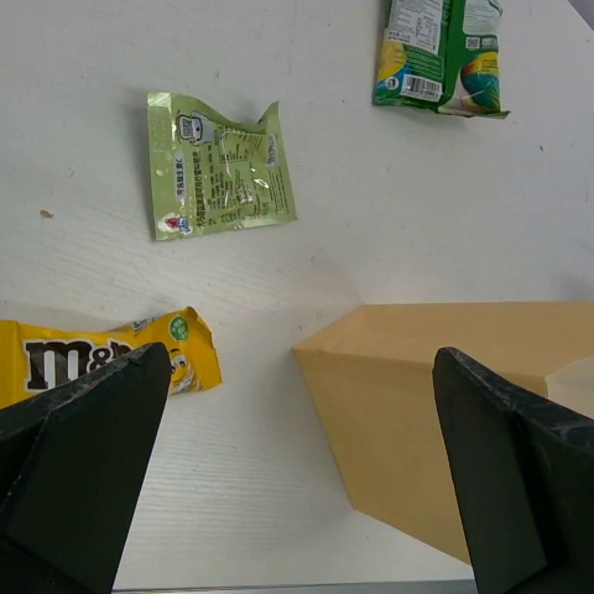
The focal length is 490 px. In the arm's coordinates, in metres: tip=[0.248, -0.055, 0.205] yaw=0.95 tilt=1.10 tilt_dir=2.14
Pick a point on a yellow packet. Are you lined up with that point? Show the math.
Yellow packet: pixel (30, 359)
Spot straight below the gripper: (129, 350)
Error right in the picture ≈ -0.057 m
Error up in the picture ≈ -0.004 m
Picture right, in the arm's axes = (cos(yaw), sin(yaw)) = (cos(0.95), sin(0.95)) = (0.582, 0.813)
Picture up, in the arm's axes = (-sin(yaw), cos(yaw)) = (-0.813, 0.582)
Move = error right × picture right + error up × picture up = -0.057 × (0.582, 0.813) + (-0.004) × (-0.813, 0.582) = (-0.030, -0.049) m
Goal = tip + move = (0.248, -0.055) + (-0.030, -0.049) = (0.218, -0.104) m
Length of the move = √((-0.030)² + (-0.049)²) = 0.057 m
Lined up (within 0.02 m)? 0.057 ≥ 0.02, so no
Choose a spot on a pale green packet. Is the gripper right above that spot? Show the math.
Pale green packet: pixel (219, 170)
Spot straight below the gripper: (129, 350)
Error right in the picture ≈ 0.048 m
Error up in the picture ≈ 0.120 m
Picture right, in the arm's axes = (cos(yaw), sin(yaw)) = (cos(0.95), sin(0.95)) = (0.582, 0.813)
Picture up, in the arm's axes = (-sin(yaw), cos(yaw)) = (-0.813, 0.582)
Move = error right × picture right + error up × picture up = 0.048 × (0.582, 0.813) + 0.120 × (-0.813, 0.582) = (-0.070, 0.109) m
Goal = tip + move = (0.248, -0.055) + (-0.070, 0.109) = (0.178, 0.054) m
Length of the move = √((-0.070)² + 0.109²) = 0.130 m
Lined up (within 0.02 m)? 0.130 ≥ 0.02, so no
